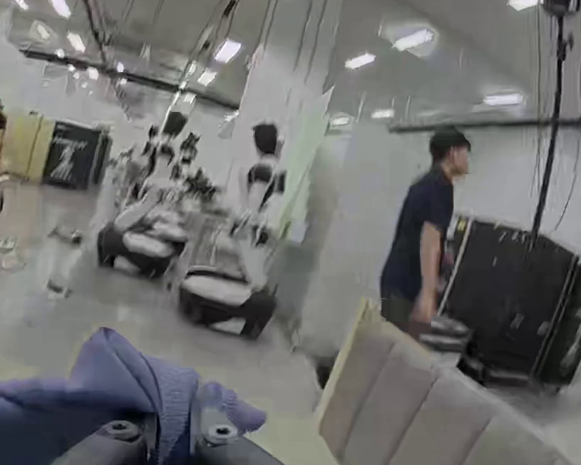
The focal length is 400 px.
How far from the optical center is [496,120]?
272.55 inches

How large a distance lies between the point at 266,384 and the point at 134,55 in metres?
6.842

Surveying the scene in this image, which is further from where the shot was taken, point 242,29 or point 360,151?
point 242,29

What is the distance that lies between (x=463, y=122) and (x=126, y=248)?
7.072m

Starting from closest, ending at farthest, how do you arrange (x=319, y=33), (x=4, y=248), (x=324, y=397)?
1. (x=324, y=397)
2. (x=4, y=248)
3. (x=319, y=33)

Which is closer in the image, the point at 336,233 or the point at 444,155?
the point at 444,155

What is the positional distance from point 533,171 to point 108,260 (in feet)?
20.902

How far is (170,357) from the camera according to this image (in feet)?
6.973

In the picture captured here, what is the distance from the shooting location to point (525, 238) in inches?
135.79

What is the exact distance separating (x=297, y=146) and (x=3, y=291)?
9.315 feet

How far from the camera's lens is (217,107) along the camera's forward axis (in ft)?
23.764

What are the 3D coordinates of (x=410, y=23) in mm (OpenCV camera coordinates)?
(2313, -3620, 6479)

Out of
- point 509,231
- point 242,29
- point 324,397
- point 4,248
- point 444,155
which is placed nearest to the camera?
point 324,397

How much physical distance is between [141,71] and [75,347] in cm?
649.9

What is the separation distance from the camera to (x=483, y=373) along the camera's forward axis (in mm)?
3434

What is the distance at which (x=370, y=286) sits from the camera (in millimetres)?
3163

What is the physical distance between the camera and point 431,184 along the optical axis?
2024mm

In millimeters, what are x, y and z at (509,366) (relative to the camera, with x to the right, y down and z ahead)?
(2206, 1248, 3512)

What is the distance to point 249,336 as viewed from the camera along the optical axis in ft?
9.354

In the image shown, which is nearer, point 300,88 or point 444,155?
point 444,155

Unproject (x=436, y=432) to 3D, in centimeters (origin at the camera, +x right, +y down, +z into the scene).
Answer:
(30.0, 37.4, 69.8)

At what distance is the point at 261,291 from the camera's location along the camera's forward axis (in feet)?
9.664

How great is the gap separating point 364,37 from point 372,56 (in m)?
0.399
